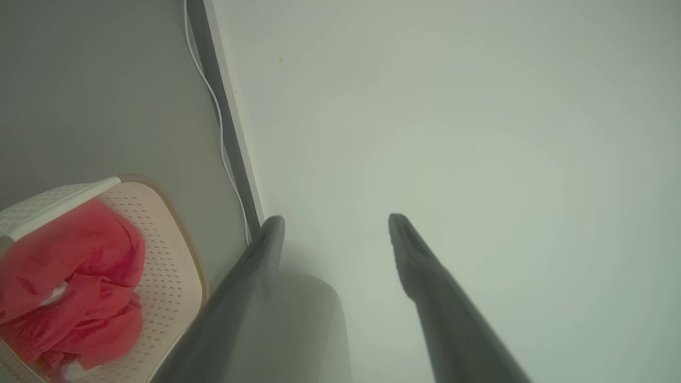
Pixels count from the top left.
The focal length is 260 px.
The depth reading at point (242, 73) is 64.7 centimeters.
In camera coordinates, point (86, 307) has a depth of 31.4 centimeters.
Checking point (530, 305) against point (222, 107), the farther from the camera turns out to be point (530, 305).
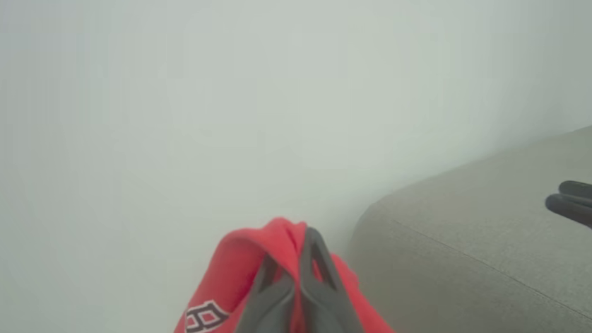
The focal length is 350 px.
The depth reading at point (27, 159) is 47.8 centimeters.
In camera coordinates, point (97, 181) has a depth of 53.2 centimeters.
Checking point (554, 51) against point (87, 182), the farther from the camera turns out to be point (554, 51).
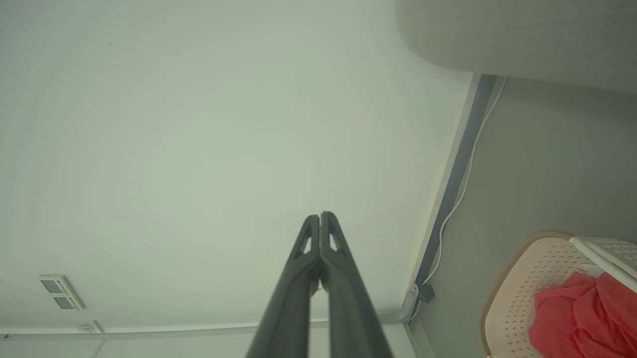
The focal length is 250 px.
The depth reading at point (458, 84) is 62.8 centimeters.
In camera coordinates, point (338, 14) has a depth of 52.8 centimeters.
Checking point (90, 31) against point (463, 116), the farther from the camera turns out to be point (463, 116).
